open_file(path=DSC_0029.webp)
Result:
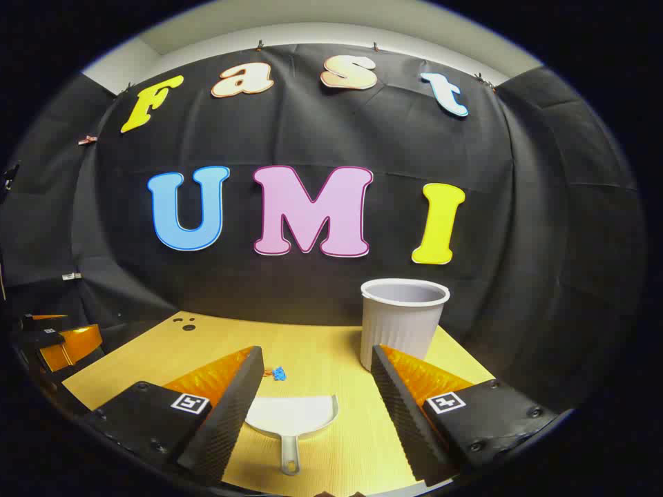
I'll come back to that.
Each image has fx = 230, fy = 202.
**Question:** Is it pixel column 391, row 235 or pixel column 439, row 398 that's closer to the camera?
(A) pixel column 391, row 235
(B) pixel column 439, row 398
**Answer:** (B)

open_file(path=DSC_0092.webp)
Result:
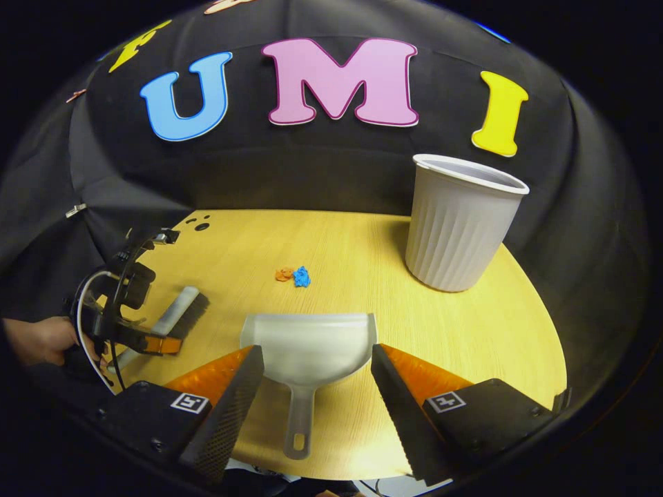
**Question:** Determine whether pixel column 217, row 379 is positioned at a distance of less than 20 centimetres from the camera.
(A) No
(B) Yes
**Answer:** (B)

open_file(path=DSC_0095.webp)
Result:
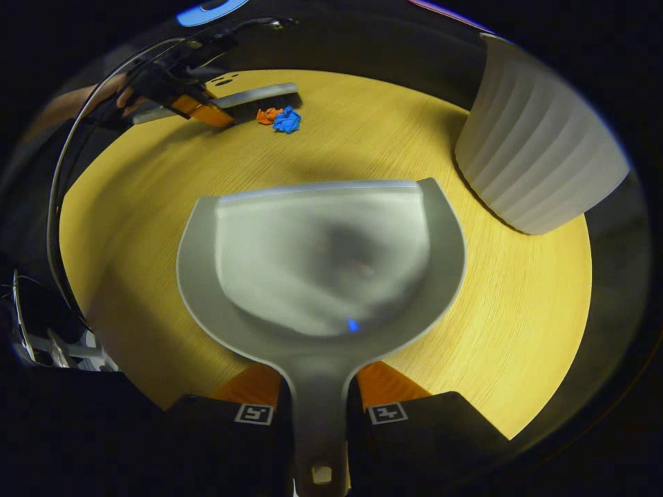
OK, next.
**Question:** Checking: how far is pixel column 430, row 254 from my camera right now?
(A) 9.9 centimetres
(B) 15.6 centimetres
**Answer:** (B)

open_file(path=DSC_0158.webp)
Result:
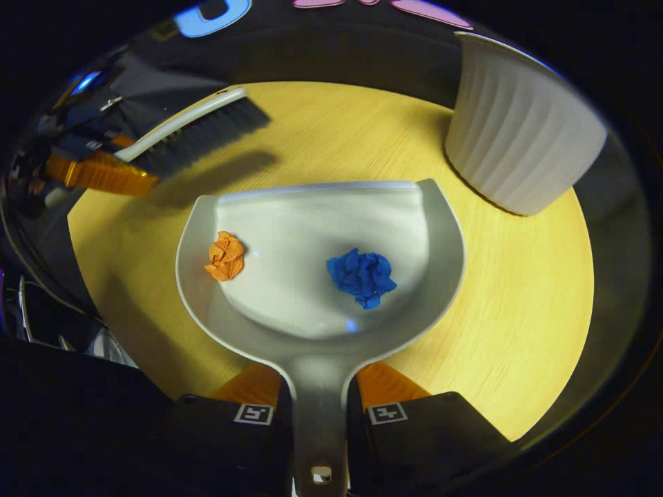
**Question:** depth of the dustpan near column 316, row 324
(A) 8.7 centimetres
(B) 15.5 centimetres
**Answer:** (B)

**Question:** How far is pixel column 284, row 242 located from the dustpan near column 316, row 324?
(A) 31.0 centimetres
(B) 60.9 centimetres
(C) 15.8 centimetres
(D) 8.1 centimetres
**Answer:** (D)

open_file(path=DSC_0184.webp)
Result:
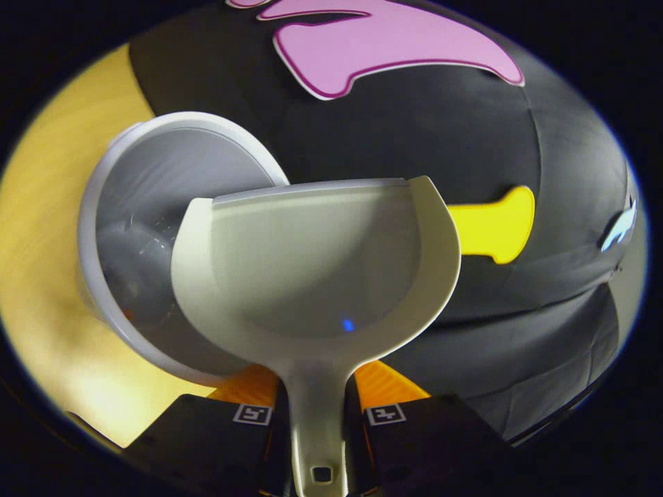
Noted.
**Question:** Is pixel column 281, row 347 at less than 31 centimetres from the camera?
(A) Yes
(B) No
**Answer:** (A)

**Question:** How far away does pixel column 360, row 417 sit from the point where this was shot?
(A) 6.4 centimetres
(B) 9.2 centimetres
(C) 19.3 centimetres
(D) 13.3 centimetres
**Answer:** (A)

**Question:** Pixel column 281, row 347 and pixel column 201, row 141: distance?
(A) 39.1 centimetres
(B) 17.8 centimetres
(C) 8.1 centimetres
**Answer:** (B)

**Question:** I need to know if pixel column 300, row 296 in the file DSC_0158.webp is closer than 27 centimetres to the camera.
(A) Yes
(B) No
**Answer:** (A)

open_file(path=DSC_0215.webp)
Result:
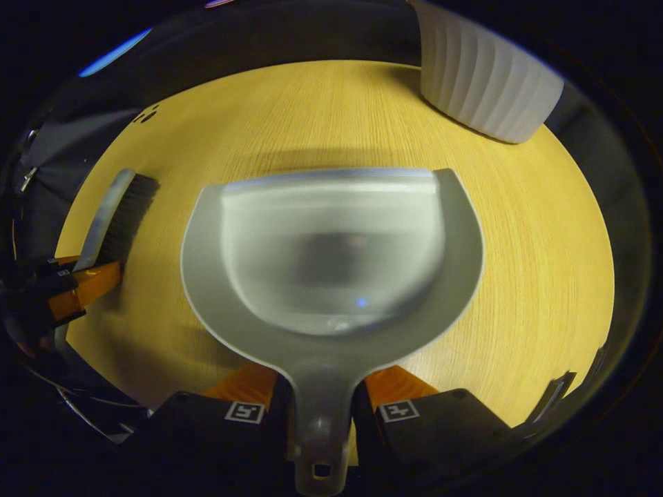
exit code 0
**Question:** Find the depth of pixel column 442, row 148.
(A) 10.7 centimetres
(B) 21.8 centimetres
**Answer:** (B)

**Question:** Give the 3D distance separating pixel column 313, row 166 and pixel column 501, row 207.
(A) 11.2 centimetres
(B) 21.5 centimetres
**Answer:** (B)

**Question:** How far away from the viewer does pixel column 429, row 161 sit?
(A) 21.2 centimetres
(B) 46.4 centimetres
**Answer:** (A)

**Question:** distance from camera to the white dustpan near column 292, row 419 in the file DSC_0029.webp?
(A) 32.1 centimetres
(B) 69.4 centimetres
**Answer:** (A)

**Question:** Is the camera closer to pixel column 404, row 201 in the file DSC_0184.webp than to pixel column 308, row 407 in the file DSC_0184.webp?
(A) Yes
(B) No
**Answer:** (B)

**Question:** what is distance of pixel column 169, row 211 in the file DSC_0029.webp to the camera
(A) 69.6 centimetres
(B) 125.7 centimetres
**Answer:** (A)

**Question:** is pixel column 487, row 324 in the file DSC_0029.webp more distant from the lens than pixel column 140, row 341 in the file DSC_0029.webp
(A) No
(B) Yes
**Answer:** (B)

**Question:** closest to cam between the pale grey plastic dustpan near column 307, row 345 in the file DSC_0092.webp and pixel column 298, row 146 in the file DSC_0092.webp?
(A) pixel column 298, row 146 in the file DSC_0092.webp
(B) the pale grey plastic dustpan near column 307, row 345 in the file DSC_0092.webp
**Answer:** (B)

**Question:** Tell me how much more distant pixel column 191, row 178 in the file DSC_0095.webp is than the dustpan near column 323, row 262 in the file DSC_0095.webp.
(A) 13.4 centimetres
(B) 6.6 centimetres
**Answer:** (B)

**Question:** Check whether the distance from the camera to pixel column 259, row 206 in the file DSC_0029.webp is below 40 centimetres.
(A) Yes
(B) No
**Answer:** (B)

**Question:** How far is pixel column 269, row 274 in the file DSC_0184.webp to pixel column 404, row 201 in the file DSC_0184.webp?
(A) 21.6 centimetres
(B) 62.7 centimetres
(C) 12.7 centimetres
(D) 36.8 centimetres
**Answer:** (C)

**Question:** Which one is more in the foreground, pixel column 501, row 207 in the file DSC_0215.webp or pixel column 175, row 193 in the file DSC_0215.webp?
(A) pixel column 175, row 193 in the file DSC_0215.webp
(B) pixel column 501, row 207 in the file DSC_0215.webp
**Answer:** (B)

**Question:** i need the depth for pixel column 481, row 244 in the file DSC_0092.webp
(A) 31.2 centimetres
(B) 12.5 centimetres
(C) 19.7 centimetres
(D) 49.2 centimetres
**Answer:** (A)

